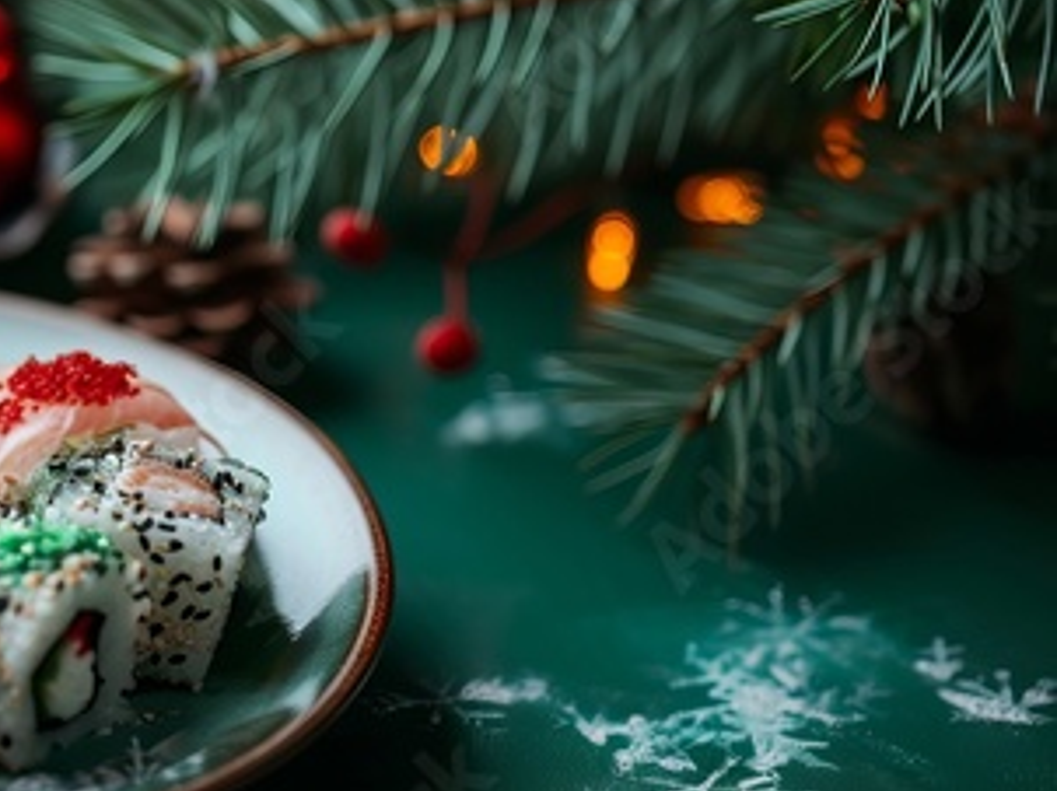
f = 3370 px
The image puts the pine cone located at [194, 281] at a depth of 78.4 centimetres.
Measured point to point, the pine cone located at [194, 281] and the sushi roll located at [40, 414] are 12.4 centimetres apart.
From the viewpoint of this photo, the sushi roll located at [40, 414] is 66.8 centimetres away.
